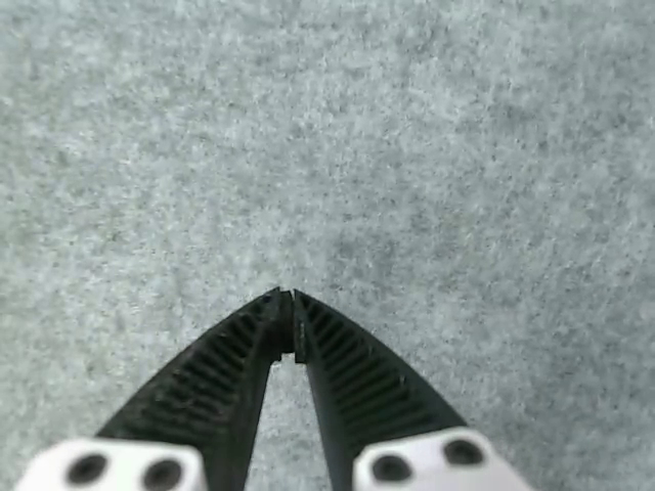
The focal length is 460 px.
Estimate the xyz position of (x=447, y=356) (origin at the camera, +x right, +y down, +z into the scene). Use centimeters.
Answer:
(3.9, 3.6, 14.3)

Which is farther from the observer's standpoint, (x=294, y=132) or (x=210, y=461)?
(x=294, y=132)

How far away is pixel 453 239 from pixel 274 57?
0.235ft

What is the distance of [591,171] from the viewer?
0.432 ft

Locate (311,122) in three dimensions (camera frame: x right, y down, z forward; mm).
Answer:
(-3, -32, 129)

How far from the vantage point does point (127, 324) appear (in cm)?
14.2

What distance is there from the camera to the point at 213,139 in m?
0.131

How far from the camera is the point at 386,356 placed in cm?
10.4

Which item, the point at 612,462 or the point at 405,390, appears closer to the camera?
the point at 405,390

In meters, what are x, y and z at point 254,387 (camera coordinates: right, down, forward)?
(-0.015, 0.032, 0.101)

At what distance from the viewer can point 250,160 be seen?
0.131 meters

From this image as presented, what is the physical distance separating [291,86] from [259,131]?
0.015 m

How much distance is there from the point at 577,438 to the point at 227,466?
0.121 m

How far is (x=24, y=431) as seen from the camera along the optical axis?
0.150 meters

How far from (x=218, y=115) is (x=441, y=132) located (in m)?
0.062

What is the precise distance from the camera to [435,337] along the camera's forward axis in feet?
0.466

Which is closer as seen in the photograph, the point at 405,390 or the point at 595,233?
the point at 405,390

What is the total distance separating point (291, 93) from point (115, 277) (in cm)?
7.5

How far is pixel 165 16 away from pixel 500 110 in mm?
94

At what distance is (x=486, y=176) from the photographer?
0.132 m

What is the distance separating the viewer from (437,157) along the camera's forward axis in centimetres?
13.1
